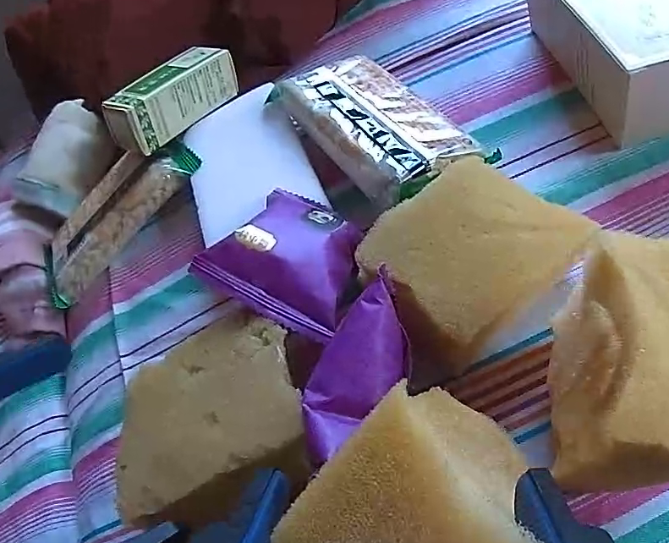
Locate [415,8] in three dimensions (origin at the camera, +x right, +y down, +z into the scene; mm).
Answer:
(43, -159, 280)

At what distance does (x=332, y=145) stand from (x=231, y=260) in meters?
0.072

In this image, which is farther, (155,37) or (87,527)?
(155,37)

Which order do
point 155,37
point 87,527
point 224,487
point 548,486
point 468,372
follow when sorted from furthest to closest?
1. point 155,37
2. point 87,527
3. point 468,372
4. point 224,487
5. point 548,486

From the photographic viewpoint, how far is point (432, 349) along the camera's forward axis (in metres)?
0.170

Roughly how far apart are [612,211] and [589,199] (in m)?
0.011

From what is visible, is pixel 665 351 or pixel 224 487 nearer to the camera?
pixel 665 351

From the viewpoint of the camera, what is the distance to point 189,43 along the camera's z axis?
28.8 centimetres

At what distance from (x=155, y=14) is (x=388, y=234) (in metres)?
0.224

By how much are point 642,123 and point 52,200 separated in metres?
0.313

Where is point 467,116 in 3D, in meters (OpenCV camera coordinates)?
(0.061, -0.075, 0.233)

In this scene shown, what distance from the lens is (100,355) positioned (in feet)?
0.853

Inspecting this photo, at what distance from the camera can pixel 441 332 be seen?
162mm

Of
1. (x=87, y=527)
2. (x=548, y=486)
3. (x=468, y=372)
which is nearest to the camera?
(x=548, y=486)

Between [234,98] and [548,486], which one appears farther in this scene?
[234,98]

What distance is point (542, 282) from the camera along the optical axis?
0.156m

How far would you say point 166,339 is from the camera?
24.3 cm

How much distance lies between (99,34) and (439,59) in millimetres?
217

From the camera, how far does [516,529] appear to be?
8.2 cm

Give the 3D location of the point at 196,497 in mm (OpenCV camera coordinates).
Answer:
(-45, 69, 149)

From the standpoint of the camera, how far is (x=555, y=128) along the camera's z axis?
212mm

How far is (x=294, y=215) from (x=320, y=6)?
15.2 centimetres

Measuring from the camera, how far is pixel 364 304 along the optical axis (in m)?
0.159
